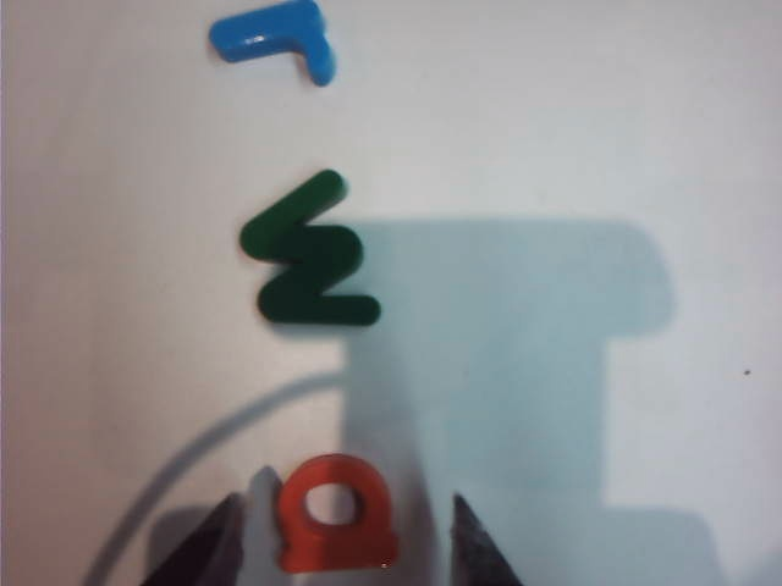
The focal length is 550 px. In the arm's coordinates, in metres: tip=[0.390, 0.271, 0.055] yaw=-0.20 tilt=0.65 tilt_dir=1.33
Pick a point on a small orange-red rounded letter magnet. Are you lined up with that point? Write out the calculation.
Small orange-red rounded letter magnet: pixel (319, 546)
Where the gripper would land if lowered straight down: (351, 486)
Error right in the picture: about -0.006 m
Error up in the picture: about -0.011 m
Picture right, in the arm's axes = (cos(yaw), sin(yaw)) = (cos(-0.20), sin(-0.20)) = (0.980, -0.199)
Picture up, in the arm's axes = (-sin(yaw), cos(yaw)) = (0.199, 0.980)
Move = error right * picture right + error up * picture up = -0.006 * (0.980, -0.199) + (-0.011) * (0.199, 0.980) = (-0.008, -0.010) m
New position = tip + move = (0.390, 0.271) + (-0.008, -0.010) = (0.382, 0.261) m
Length of the move = sqrt((-0.008)^2 + (-0.010)^2) = 0.013 m
Lined up (within 0.02 m)? 0.013 < 0.02, so yes
